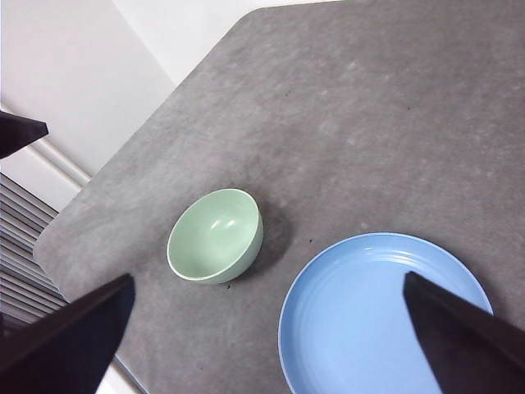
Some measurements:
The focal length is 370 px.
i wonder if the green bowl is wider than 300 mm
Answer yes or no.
No.
